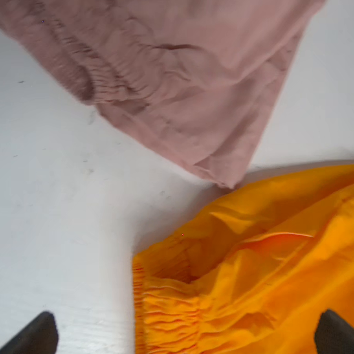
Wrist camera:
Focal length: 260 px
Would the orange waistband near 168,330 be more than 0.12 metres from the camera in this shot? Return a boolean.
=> true
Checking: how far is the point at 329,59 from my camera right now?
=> 0.341 metres
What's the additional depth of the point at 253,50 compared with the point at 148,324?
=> 0.064 metres
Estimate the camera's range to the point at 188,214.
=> 0.272 metres
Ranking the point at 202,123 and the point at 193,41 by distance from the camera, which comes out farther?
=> the point at 202,123
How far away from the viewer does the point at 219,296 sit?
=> 0.204 metres
